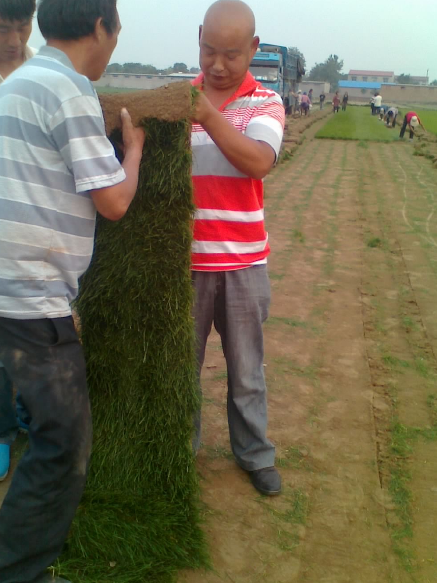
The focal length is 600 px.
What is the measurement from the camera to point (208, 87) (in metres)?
2.50

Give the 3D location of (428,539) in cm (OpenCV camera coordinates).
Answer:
(92, 109, 266)

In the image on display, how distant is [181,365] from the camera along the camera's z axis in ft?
7.78

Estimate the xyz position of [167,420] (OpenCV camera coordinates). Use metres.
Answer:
(-0.21, 0.52, 2.42)

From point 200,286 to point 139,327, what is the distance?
0.39 metres

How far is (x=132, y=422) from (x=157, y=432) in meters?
0.11

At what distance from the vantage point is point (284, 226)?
880cm

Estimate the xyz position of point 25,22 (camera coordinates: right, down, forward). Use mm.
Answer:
(-830, -1152, 2576)

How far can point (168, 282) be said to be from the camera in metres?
2.28

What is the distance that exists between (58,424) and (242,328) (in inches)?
38.9

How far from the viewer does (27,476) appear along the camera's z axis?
198 centimetres

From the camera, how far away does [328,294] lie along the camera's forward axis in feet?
19.5

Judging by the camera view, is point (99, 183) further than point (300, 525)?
No

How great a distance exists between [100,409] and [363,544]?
4.14 feet

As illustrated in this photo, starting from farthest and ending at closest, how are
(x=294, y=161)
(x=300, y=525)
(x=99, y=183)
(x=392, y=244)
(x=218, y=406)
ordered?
(x=294, y=161) → (x=392, y=244) → (x=218, y=406) → (x=300, y=525) → (x=99, y=183)

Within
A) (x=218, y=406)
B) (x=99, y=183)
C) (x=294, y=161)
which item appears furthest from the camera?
(x=294, y=161)

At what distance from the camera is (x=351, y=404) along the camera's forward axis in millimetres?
3781

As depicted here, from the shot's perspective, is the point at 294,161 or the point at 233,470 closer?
the point at 233,470

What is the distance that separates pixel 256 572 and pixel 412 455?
1276 millimetres

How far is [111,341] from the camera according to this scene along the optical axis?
93.3 inches

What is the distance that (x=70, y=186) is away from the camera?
182cm

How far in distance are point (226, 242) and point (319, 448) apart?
1399mm

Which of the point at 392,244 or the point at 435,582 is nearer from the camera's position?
the point at 435,582
